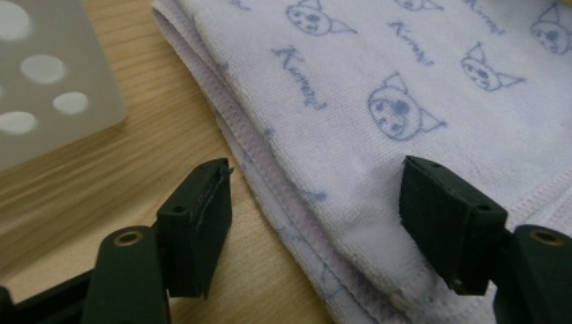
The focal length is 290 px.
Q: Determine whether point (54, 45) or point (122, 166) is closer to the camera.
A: The closer one is point (54, 45).
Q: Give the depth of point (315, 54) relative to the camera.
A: 0.098 m from the camera.
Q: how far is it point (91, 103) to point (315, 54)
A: Roughly 0.076 m in a straight line.
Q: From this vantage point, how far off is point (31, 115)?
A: The camera is 0.086 m from point (31, 115).
